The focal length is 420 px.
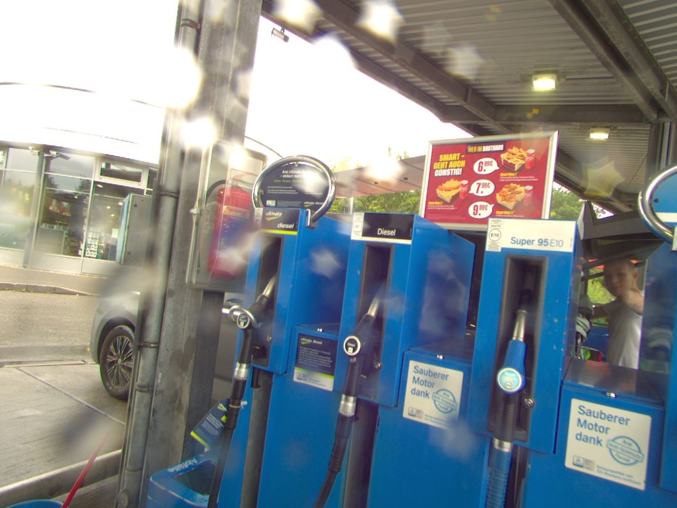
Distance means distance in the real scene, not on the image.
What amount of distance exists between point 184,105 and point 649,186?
8133 millimetres

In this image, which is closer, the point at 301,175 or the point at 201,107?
the point at 301,175

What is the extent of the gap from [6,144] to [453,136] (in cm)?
1697

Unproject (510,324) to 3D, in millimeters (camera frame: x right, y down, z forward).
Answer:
(842, 332, 2001)

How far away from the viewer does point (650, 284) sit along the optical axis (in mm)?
1229

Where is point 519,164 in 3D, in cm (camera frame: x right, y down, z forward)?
(55, -26, 124)

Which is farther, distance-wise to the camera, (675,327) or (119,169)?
(119,169)

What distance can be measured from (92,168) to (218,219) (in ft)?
54.7

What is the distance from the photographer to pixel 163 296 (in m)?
3.66

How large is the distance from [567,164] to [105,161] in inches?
587

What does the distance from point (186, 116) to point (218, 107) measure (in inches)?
6.9

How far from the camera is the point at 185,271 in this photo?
2010 mm

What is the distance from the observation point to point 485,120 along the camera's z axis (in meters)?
1.35

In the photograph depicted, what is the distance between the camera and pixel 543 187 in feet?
3.97

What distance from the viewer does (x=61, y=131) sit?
13027 millimetres

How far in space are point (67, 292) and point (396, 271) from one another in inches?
428

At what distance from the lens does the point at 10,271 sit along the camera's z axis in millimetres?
11460

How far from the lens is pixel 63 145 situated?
1302 centimetres

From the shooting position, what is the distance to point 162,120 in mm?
2203

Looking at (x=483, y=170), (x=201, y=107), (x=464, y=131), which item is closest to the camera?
(x=464, y=131)

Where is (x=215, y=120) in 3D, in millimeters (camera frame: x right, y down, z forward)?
(-591, -621, 2057)

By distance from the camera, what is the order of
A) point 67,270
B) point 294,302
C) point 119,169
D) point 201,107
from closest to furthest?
point 201,107
point 294,302
point 67,270
point 119,169
